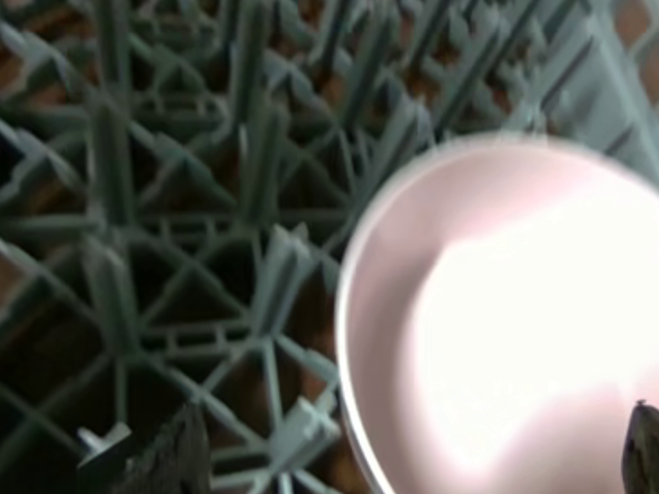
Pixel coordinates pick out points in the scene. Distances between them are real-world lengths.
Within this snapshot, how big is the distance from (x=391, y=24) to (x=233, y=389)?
164 mm

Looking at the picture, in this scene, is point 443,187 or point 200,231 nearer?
point 443,187

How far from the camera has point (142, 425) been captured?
0.228 meters

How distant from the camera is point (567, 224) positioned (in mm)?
182

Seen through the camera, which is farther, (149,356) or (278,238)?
(149,356)

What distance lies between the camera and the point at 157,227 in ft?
0.865

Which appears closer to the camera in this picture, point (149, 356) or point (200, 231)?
point (149, 356)

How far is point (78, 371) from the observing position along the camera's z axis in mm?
234

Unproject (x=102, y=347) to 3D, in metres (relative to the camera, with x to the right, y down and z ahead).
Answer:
(-0.085, 0.038, 0.238)

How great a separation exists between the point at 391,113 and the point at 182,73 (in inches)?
4.31

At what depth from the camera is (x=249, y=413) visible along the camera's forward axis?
239 mm

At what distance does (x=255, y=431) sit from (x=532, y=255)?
12.7 centimetres

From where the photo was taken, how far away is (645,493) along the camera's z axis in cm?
8.0

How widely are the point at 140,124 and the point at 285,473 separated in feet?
0.554

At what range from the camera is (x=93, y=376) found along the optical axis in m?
0.231

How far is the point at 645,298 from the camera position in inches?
6.93

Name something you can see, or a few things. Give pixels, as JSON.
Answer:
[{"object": "small round pale pinkish-white cup", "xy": [561, 369]}]

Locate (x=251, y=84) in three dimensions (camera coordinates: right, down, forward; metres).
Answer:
(-0.034, -0.073, 0.269)
